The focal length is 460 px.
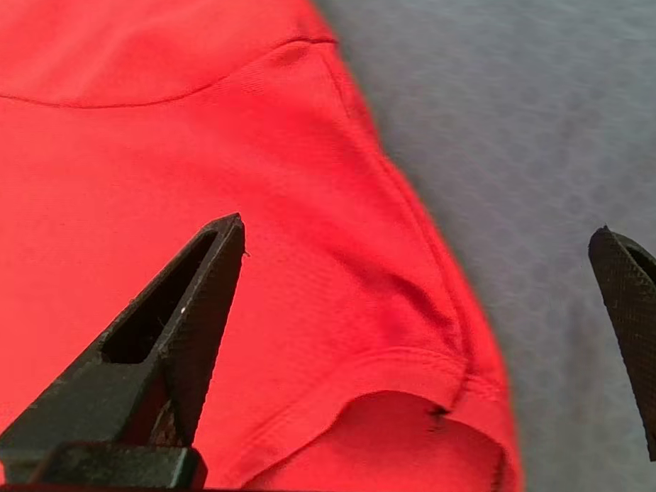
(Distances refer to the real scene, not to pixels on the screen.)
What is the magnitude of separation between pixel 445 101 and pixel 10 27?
191 millimetres

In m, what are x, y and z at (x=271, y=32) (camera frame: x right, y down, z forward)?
(-0.019, -0.074, 0.162)

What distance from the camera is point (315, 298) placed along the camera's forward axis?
15.8 cm

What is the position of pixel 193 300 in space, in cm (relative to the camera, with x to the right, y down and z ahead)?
(-2.5, 1.0, 8.8)

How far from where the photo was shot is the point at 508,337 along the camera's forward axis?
132 mm

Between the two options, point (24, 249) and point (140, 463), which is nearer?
point (140, 463)

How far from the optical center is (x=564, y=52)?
0.133m

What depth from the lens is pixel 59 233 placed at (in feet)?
0.676

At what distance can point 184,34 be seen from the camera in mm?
175

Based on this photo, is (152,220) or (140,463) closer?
(140,463)

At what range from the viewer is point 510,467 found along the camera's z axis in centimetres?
12.7

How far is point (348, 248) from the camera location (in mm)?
154

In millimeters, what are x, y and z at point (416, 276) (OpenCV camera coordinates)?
(28, 9, 142)

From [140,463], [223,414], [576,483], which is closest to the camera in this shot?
[140,463]

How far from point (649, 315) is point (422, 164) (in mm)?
81

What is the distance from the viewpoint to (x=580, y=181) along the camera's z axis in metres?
0.129

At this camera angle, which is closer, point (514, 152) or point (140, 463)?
point (140, 463)

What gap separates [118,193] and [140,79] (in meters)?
0.046

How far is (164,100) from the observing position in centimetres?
18.4

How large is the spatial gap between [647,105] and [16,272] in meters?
0.251

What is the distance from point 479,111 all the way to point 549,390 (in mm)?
88

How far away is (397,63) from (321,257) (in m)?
0.070

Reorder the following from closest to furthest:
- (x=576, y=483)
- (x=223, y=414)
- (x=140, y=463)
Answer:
(x=140, y=463) < (x=576, y=483) < (x=223, y=414)
